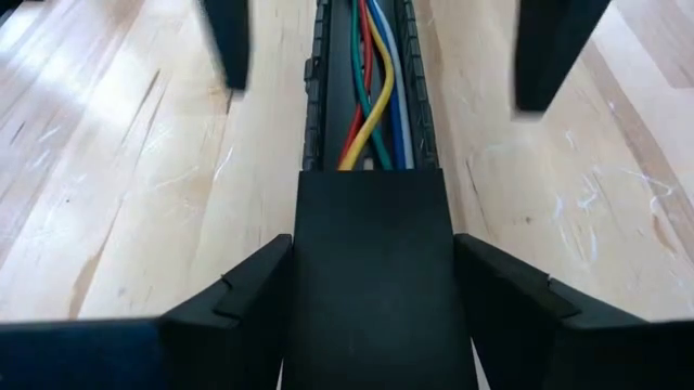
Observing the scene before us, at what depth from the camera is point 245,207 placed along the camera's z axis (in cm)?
17.0

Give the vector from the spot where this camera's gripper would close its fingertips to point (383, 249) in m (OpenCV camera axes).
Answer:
(0.000, -0.002, -0.007)

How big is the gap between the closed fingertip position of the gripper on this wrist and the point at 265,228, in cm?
7.3

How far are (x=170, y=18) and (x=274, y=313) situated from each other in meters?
0.270

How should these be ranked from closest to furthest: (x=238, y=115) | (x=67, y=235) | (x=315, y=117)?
(x=315, y=117) < (x=67, y=235) < (x=238, y=115)

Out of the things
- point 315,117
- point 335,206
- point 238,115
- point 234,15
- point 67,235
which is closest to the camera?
point 234,15

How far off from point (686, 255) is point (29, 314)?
11.05 inches

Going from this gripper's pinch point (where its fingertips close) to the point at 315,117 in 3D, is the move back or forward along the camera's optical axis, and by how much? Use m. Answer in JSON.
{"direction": "forward", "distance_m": 0.029}

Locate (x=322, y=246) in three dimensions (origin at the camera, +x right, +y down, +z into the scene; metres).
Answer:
(-0.007, 0.015, 0.103)

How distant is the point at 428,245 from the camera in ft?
0.337

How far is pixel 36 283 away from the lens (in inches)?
5.87

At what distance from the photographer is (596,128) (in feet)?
0.638

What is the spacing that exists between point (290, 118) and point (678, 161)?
208 mm

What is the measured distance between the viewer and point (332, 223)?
107 mm

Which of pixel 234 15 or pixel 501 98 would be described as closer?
pixel 234 15

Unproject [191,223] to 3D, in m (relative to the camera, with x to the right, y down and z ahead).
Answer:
(-0.073, 0.014, 0.165)

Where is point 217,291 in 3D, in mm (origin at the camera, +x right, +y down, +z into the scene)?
(-25, 19, 68)

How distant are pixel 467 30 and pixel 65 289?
0.906ft

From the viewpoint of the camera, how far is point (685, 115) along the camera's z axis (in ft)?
0.649

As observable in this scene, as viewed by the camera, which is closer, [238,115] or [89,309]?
[89,309]

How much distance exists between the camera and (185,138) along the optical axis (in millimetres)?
196

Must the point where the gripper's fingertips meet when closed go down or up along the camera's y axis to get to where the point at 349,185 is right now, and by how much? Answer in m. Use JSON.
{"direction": "up", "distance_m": 0.021}

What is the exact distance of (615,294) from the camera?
0.473ft

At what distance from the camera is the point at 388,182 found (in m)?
0.114

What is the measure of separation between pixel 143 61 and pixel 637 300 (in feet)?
0.997

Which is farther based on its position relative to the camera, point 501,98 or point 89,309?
point 501,98

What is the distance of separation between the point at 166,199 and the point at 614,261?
0.689 ft
